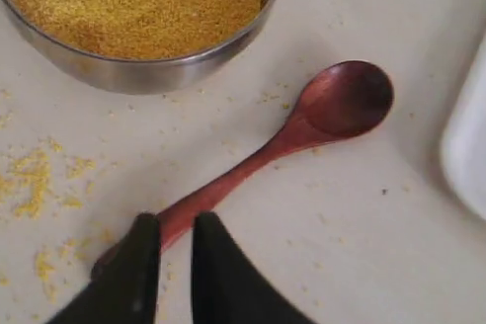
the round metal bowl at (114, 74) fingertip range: 102 millimetres
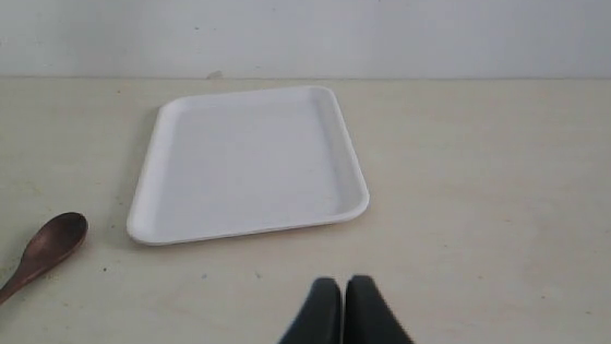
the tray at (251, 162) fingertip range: 412 millimetres
